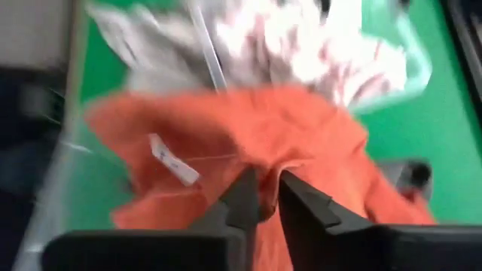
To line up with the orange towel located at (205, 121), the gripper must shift left.
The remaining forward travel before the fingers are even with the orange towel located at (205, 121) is 0.022 metres.
